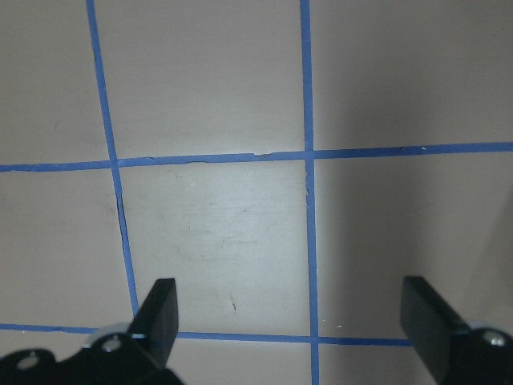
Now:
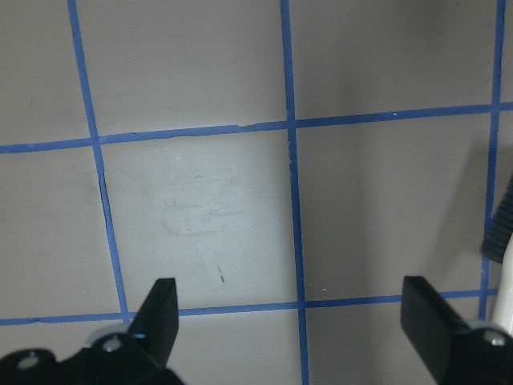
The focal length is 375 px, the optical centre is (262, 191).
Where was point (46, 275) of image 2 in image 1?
[68, 288]
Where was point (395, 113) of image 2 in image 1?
[424, 147]
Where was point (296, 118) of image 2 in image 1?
[315, 148]
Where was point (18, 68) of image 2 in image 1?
[45, 91]
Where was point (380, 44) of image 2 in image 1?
[409, 72]
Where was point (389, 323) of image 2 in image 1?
[409, 368]
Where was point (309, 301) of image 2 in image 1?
[323, 337]
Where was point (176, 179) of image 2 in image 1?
[191, 204]
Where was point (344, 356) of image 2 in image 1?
out of view
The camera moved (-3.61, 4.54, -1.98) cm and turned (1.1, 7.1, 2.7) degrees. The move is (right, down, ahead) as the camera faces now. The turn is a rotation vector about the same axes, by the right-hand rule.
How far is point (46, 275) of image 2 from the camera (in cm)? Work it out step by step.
Same point in image 1: (68, 288)
Lens distortion: small
Corrected for the turn = (68, 288) rotated by (-1.1, -7.1, -2.7) degrees = (9, 314)
Disparity in y = 314 - 275 = 39 px
Pixels from centre = 314 - 191 = 123 px
Depth = (focal length * move down - pixels from centre * move ahead) / disparity = (375 * 4.54 - 123 * (-1.98)) / 39 = (1702.5 - (-243.54)) / 39 = 1946.04 / 39 = 49.9 cm
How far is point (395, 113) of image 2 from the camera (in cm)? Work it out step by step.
Same point in image 1: (424, 147)
Lens distortion: small
Corrected for the turn = (424, 147) rotated by (-1.1, -7.1, -2.7) degrees = (369, 150)
Disparity in y = 150 - 113 = 37 px
Pixels from centre = 150 - 191 = -41 px
Depth = (focal length * move down - pixels from centre * move ahead) / disparity = (375 * 4.54 - (-41) * (-1.98)) / 37 = (1702.5 - 81.18) / 37 = 1621.32 / 37 = 43.8 cm
